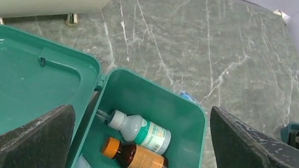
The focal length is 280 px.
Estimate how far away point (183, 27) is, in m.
0.668
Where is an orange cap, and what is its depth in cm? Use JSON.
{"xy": [112, 147], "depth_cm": 40.6}
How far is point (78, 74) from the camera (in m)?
0.365
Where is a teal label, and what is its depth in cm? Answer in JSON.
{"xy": [142, 132], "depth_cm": 43.3}
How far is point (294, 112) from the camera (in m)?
0.724
